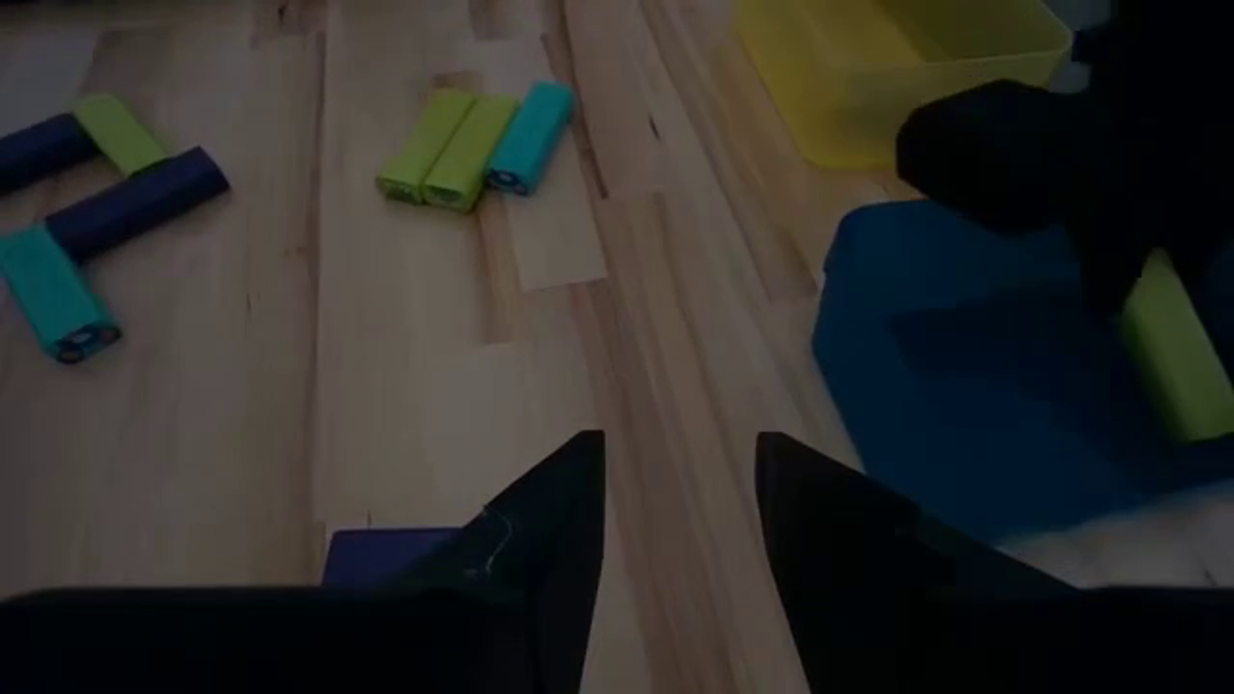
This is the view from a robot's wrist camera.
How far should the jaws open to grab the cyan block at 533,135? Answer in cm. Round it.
3 cm
